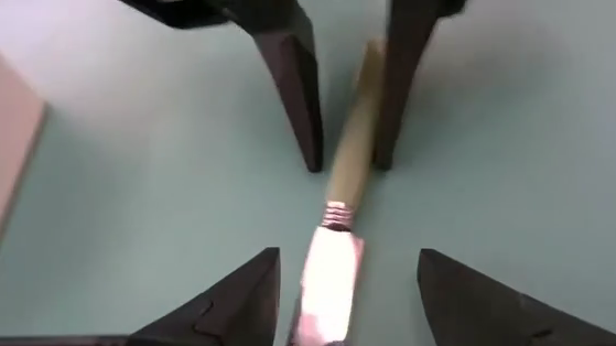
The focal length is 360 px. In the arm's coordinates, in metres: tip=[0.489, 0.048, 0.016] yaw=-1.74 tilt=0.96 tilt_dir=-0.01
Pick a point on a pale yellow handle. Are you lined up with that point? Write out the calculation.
Pale yellow handle: at (355, 148)
Where the gripper would land if it went straight down: (359, 283)
Error right in the image ≈ 0.004 m
Error up in the image ≈ 0.055 m
Image right, in the arm's axes = (cos(yaw), sin(yaw)) = (cos(-1.74), sin(-1.74)) = (-0.168, -0.986)
Image up, in the arm's axes = (-sin(yaw), cos(yaw)) = (0.986, -0.168)
Move = error right * image right + error up * image up = 0.004 * (-0.168, -0.986) + 0.055 * (0.986, -0.168) = (0.054, -0.013) m
Target = tip + move = (0.489, 0.048) + (0.054, -0.013) = (0.543, 0.035) m
Length of the move = sqrt(0.054^2 + (-0.013)^2) = 0.056 m
Lined up (within 0.02 m)? 0.056 >= 0.02, so no
